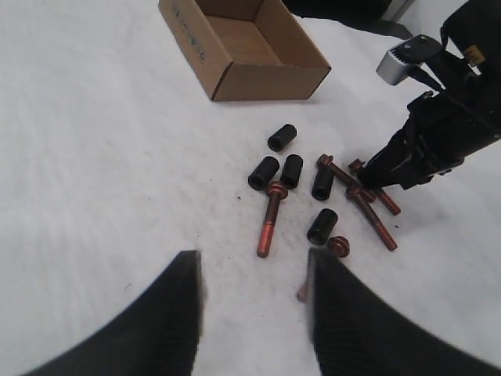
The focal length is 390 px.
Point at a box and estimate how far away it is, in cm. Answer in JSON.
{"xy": [270, 82], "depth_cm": 41.0}
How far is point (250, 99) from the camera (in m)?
0.419
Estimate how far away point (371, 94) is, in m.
0.554
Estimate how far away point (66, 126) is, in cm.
29.0
